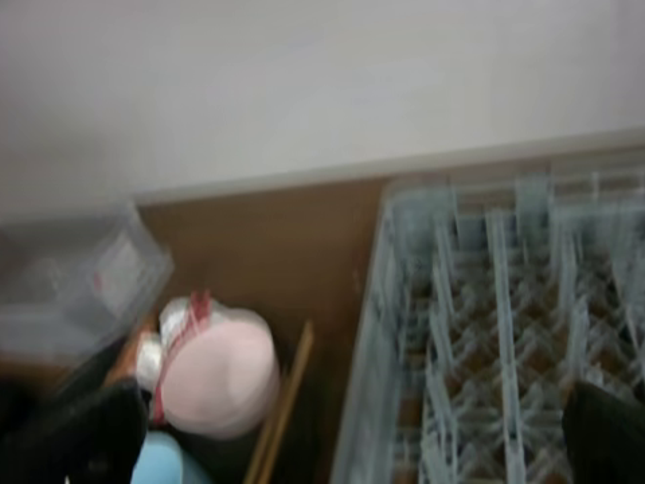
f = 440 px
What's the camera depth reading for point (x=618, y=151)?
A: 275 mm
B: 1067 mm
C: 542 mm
C: 542 mm
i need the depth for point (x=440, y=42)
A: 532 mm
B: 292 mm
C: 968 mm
A: 532 mm
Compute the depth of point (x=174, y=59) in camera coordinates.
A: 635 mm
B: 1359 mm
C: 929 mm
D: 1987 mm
A: 635 mm
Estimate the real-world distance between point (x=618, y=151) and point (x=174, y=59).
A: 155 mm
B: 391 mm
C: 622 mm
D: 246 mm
C: 622 mm
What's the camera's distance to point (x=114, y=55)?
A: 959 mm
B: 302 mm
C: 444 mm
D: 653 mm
D: 653 mm
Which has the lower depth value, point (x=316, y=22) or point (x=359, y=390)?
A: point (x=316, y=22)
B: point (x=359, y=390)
B: point (x=359, y=390)
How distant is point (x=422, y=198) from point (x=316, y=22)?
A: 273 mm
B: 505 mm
A: 273 mm
